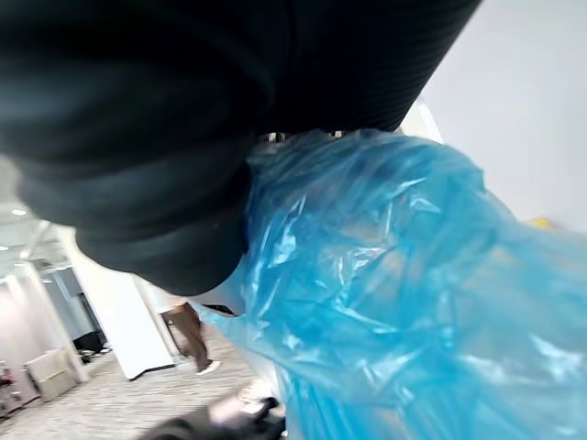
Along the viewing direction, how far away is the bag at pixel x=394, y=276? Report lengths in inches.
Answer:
3 in.
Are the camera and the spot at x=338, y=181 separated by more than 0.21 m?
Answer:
No.
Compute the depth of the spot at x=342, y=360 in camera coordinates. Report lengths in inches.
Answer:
3 in.
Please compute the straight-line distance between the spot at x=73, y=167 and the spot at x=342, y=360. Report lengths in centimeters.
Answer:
8 cm.
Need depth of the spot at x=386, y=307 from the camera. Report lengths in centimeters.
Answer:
8 cm.
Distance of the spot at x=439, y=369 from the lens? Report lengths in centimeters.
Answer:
8 cm.
